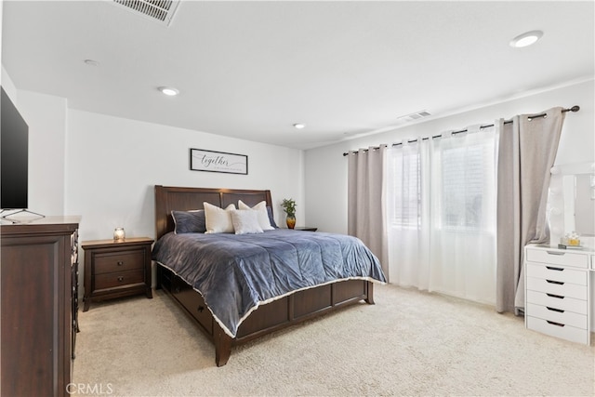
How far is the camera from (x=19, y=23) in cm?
173

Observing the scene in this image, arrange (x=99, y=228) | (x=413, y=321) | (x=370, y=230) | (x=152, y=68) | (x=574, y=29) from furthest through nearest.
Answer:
(x=370, y=230) > (x=99, y=228) > (x=413, y=321) > (x=152, y=68) > (x=574, y=29)

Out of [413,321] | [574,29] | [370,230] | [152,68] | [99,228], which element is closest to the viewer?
[574,29]

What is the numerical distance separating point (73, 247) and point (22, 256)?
2.72 feet

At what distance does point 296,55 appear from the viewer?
6.98ft

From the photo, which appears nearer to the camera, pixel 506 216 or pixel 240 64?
pixel 240 64

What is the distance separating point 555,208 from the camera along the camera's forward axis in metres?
2.66

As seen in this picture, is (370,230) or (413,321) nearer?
(413,321)

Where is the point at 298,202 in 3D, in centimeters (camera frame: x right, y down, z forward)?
(3, 8, 570)

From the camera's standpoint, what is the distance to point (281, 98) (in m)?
3.01

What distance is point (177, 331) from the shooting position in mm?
2547

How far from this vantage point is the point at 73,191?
338 centimetres

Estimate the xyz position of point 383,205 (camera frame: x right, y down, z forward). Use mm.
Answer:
(1296, 98, 4160)

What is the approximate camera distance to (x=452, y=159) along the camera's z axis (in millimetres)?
3488

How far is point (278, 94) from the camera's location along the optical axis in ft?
9.54

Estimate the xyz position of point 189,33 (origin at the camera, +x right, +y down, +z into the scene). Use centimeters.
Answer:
(-72, -110, 184)

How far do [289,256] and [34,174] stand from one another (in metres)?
2.81

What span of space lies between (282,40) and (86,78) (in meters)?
1.90

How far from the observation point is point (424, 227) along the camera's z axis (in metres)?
3.76

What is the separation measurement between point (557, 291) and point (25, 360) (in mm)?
3695

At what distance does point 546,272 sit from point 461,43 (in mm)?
2157

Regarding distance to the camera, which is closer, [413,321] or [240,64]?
[240,64]

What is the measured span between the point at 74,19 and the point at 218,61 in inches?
35.4
